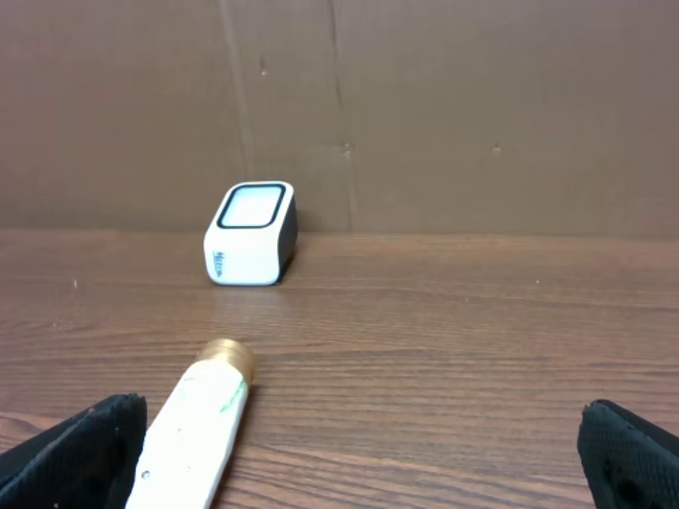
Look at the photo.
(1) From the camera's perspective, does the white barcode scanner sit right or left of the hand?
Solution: left
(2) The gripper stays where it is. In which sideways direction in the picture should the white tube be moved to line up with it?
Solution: right
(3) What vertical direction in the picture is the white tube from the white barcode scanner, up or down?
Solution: down
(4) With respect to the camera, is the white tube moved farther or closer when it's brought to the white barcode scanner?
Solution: farther
